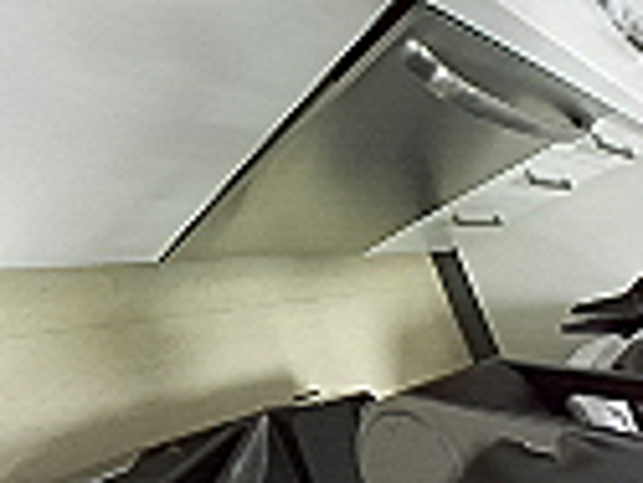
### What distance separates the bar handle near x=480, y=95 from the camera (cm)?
55.9 centimetres

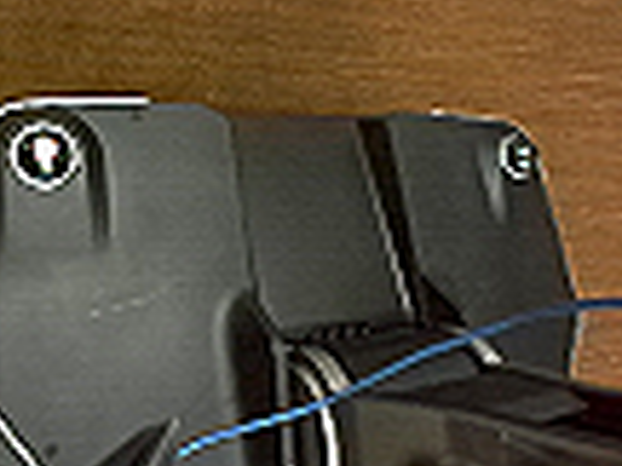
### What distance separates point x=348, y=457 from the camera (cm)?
38.4 centimetres

